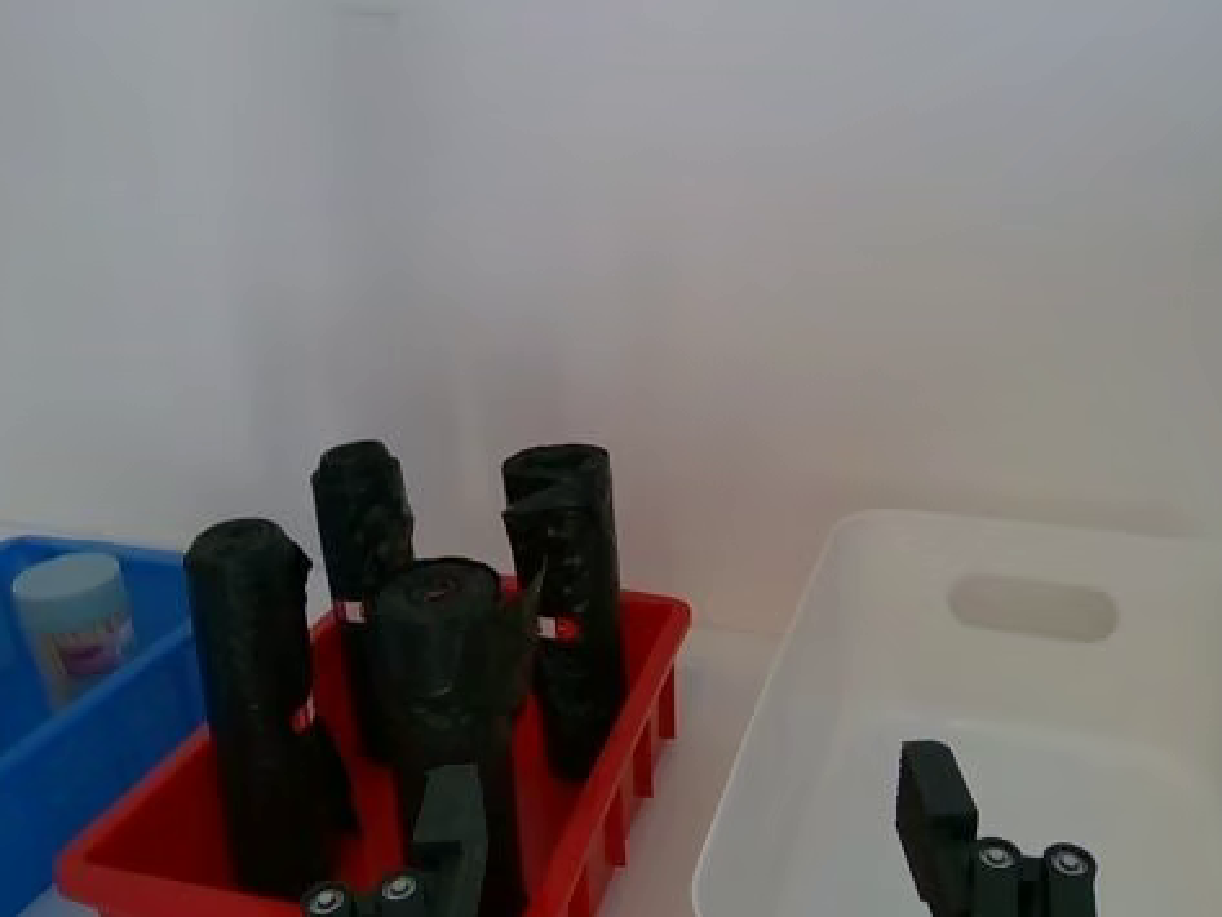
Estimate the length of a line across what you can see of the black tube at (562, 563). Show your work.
Physical size ≈ 16.0 cm
Edge pixels: (553, 445), (580, 777)
Apparent size = √((580 - 553)² + (777 - 445)²) = 333 px
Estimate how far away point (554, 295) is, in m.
0.58
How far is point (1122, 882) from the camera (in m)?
0.42
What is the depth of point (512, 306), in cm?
58.7
